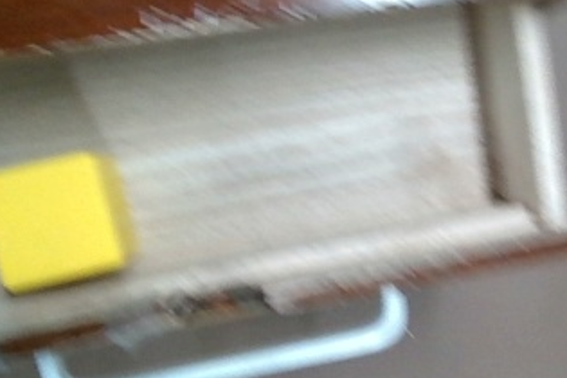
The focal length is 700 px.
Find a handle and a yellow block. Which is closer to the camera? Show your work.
Handle: pixel (377, 335), depth ≈ 33.7 cm
Yellow block: pixel (58, 222), depth ≈ 29.3 cm
Compare the depths: 29.3 < 33.7
Closer to the camera: yellow block
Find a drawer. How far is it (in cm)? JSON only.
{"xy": [305, 161], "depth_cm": 35.5}
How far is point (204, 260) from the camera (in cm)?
35.0
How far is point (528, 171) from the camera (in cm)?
33.6
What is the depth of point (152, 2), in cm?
25.5
